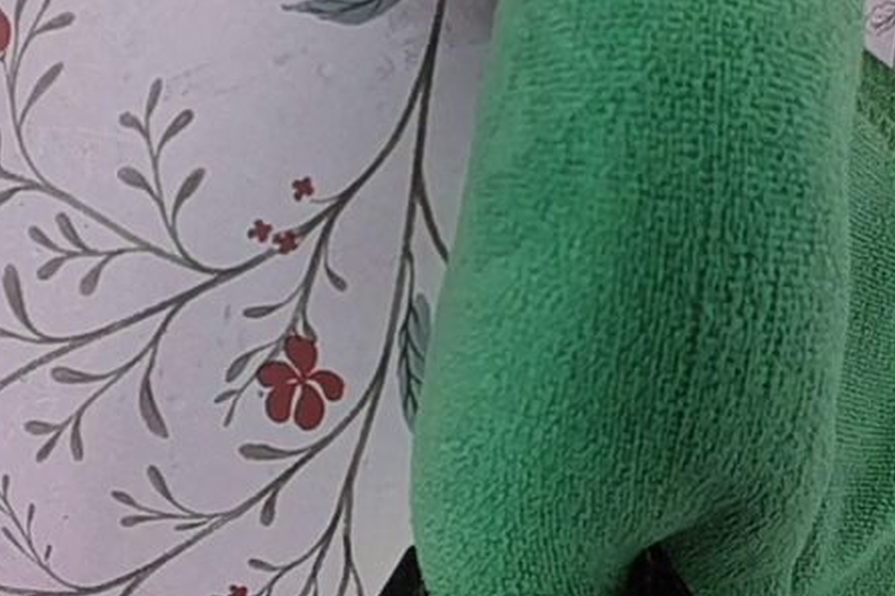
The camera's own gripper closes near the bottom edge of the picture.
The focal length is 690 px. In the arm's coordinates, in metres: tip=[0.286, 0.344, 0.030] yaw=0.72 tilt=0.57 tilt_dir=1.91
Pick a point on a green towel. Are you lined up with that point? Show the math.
Green towel: pixel (712, 322)
Where the gripper would land: (532, 569)
Offset right in the image ≈ 0.014 m
Offset up in the image ≈ 0.038 m
Image right, in the arm's axes = (cos(yaw), sin(yaw)) = (cos(0.72), sin(0.72)) = (0.752, 0.659)
Image up, in the arm's axes = (-sin(yaw), cos(yaw)) = (-0.659, 0.752)
Move = offset right * image right + offset up * image up = 0.014 * (0.752, 0.659) + 0.038 * (-0.659, 0.752) = (-0.015, 0.038) m
Goal = tip + move = (0.286, 0.344) + (-0.015, 0.038) = (0.271, 0.382) m
Length of the move = sqrt((-0.015)^2 + 0.038^2) = 0.041 m
Lined up (within 0.02 m)? 0.041 >= 0.02, so no
